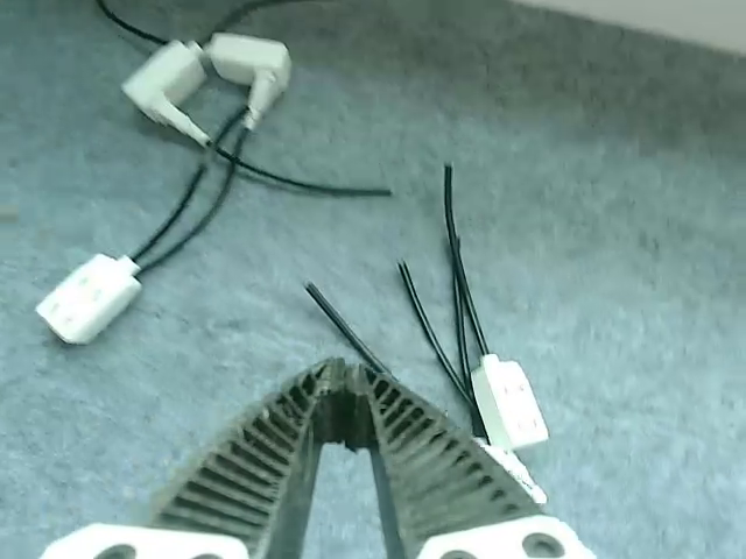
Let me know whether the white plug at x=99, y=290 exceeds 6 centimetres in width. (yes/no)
no
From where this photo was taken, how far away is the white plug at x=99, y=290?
30.5 centimetres
